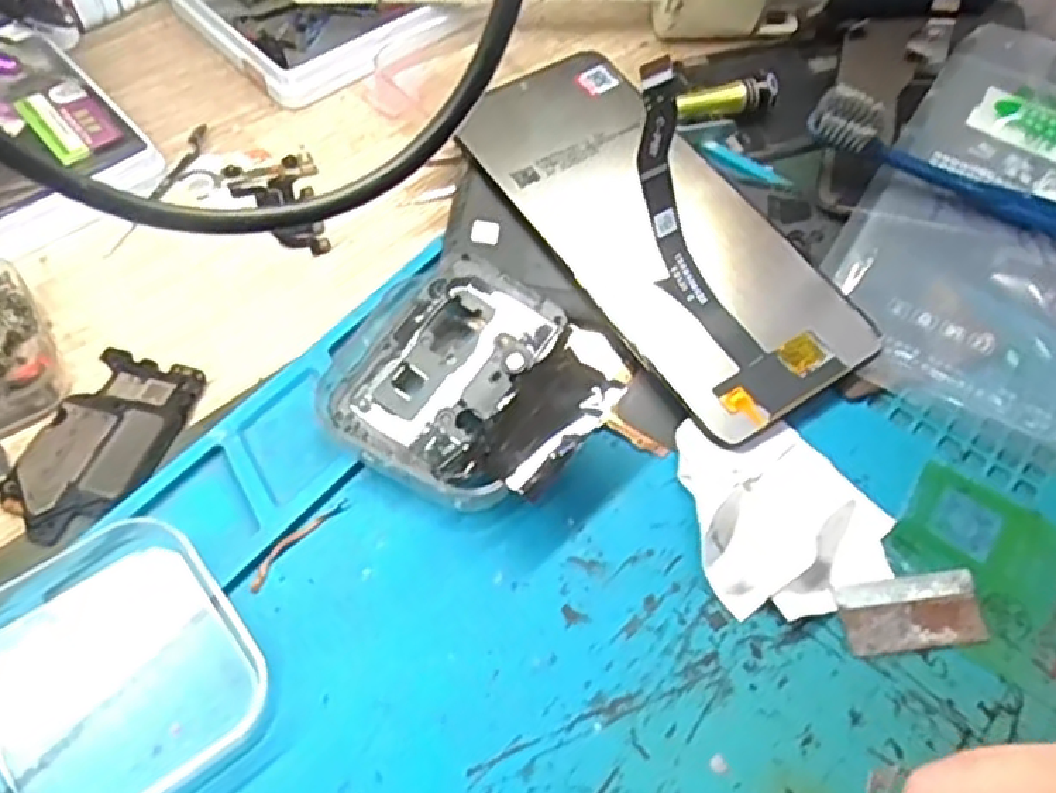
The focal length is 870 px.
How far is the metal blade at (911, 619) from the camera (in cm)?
23.7
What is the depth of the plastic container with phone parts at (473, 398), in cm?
25.9
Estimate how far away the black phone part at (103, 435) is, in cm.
26.1
